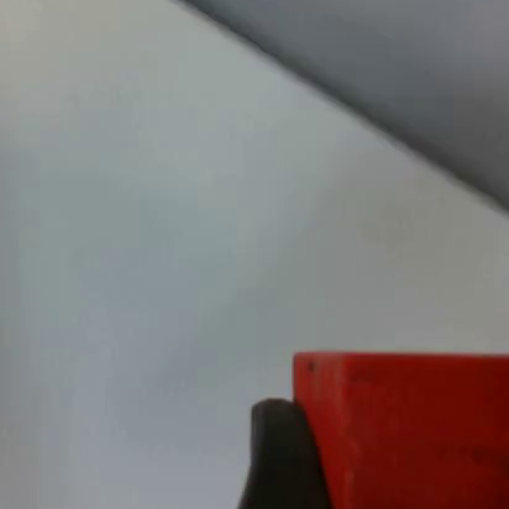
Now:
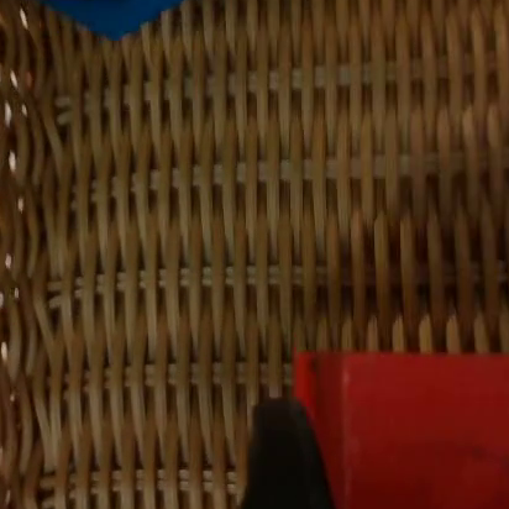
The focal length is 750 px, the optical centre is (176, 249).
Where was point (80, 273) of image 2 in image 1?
out of view
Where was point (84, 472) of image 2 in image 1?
out of view
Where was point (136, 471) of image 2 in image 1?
out of view
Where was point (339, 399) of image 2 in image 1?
on the gripper
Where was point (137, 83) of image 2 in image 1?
out of view
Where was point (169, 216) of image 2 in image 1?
out of view
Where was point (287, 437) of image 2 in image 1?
on the gripper
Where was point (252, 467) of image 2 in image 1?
on the gripper
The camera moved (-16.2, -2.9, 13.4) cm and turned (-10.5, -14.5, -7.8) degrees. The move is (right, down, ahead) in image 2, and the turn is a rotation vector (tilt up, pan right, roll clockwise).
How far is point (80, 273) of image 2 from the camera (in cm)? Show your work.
In image 1: out of view, so can't triangulate
Estimated depth ≈ 18.9 cm
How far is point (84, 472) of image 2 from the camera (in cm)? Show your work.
In image 1: out of view, so can't triangulate
Estimated depth ≈ 17.8 cm
